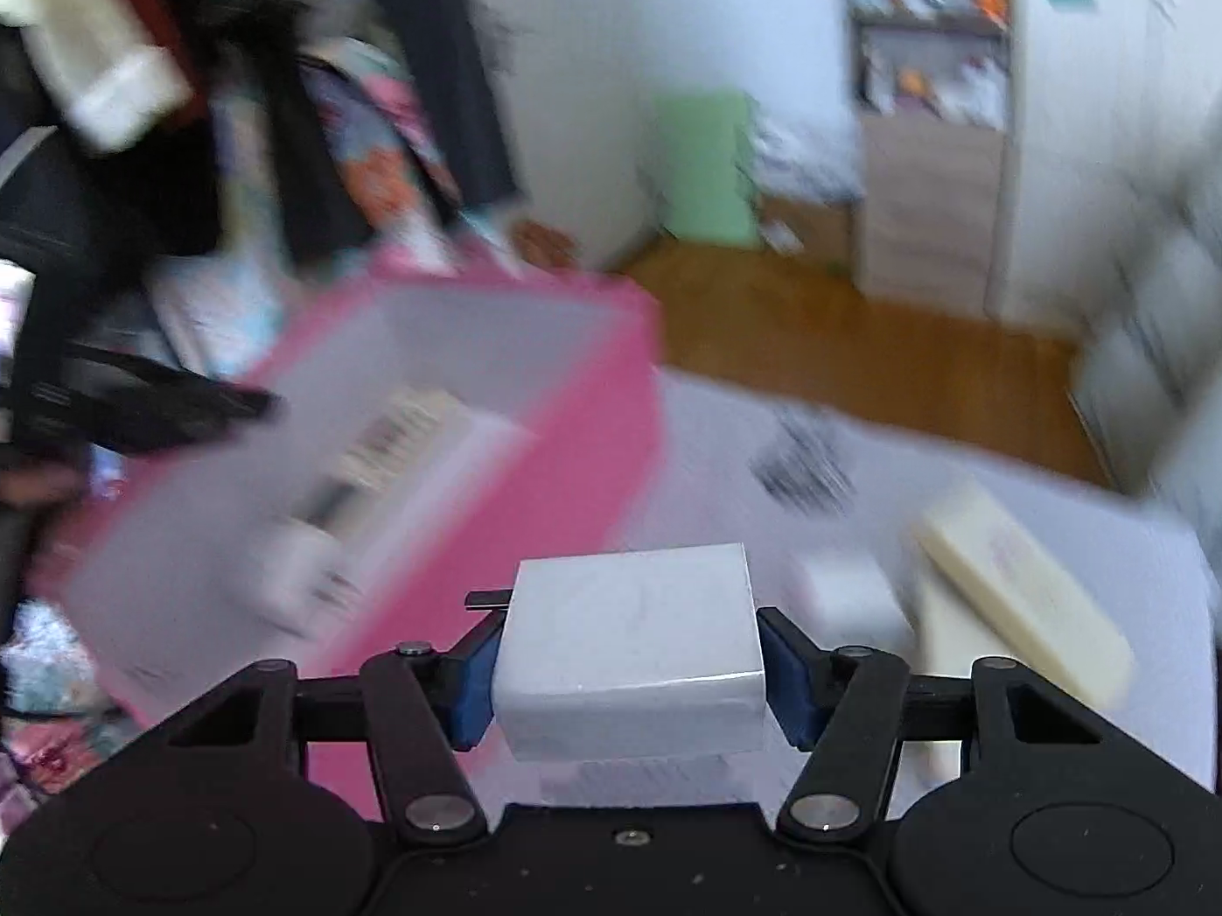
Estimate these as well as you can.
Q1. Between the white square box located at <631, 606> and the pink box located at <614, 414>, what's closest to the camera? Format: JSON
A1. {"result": "white square box"}

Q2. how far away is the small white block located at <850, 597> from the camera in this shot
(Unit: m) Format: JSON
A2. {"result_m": 0.277}

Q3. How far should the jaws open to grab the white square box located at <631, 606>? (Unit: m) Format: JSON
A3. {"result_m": 0.046}

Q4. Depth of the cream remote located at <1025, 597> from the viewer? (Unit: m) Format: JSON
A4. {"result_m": 0.244}

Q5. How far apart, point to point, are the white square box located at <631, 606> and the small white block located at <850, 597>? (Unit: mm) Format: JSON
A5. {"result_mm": 187}

